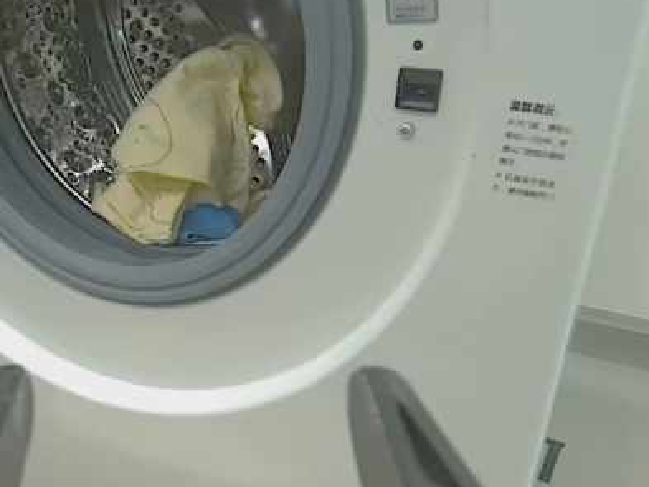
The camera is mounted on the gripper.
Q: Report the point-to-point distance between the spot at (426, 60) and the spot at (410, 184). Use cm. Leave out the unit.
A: 6.0
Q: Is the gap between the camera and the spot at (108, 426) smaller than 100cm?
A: yes
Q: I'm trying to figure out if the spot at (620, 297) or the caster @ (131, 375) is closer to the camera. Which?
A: no caster in this image
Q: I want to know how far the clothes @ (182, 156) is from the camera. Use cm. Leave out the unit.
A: 59.4
